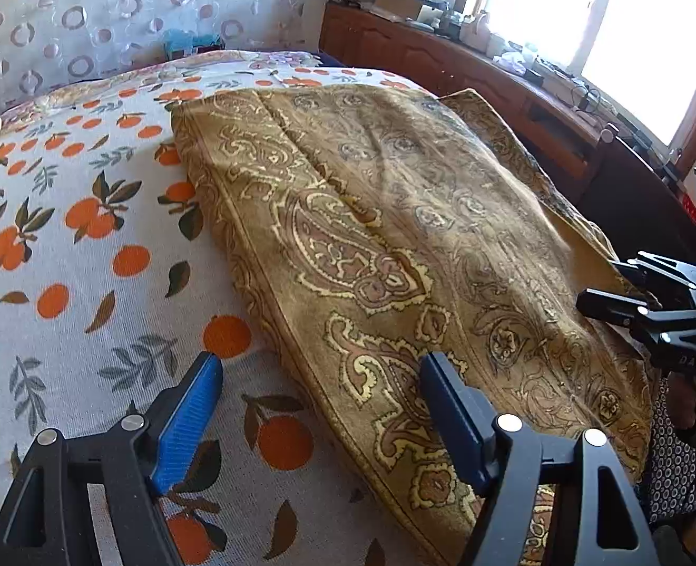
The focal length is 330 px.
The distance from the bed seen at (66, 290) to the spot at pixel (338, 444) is 14 centimeters.
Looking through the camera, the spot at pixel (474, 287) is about 14 centimeters away.
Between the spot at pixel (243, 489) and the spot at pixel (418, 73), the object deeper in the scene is the spot at pixel (418, 73).
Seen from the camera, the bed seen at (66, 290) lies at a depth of 11 centimeters.
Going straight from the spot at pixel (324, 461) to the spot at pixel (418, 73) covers 172 centimeters.
